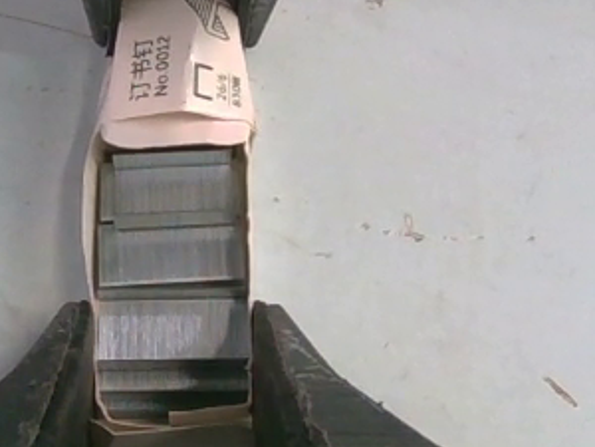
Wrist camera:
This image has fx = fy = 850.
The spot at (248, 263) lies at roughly 151mm from the camera.
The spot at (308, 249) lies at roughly 166mm from the camera.
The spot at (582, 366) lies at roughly 163mm from the camera.
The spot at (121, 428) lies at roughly 137mm from the camera.
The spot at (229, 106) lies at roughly 156mm from the camera.
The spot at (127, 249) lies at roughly 150mm from the camera.
